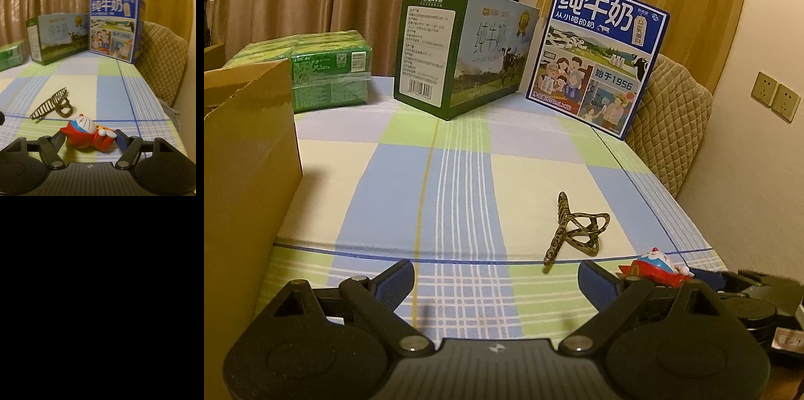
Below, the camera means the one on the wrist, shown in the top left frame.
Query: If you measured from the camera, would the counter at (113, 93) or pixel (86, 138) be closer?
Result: Pixel (86, 138).
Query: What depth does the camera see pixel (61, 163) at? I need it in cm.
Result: 5.4 centimeters.
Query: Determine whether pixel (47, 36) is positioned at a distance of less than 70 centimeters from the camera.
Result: Yes.
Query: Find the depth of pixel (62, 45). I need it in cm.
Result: 42.2 centimeters.
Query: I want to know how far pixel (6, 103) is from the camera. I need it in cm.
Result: 22.0 centimeters.
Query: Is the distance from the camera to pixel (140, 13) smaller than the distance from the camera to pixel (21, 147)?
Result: No.
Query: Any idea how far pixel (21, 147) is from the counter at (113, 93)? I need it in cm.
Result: 23.3 centimeters.
